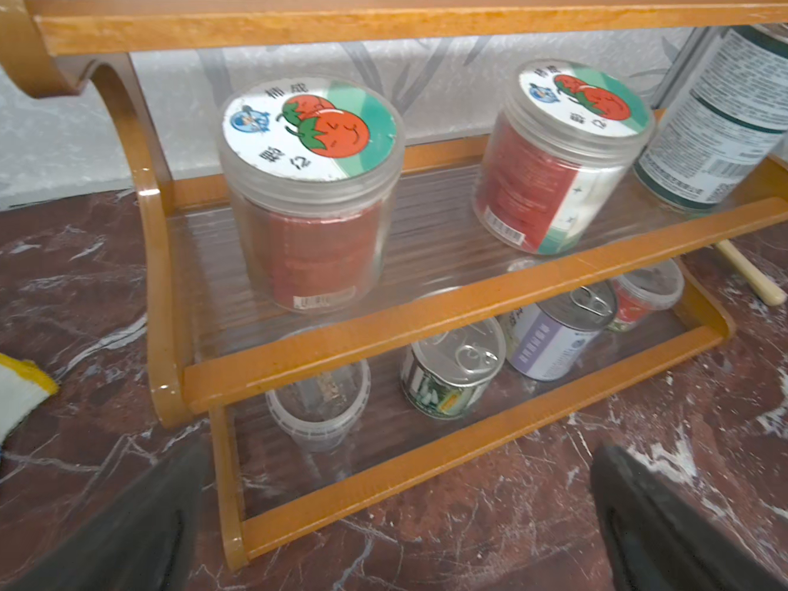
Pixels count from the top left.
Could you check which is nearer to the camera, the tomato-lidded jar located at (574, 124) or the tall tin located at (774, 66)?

The tomato-lidded jar is in front.

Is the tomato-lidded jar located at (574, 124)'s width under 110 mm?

yep

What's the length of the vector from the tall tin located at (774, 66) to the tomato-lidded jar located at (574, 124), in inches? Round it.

It comes to 6 in.

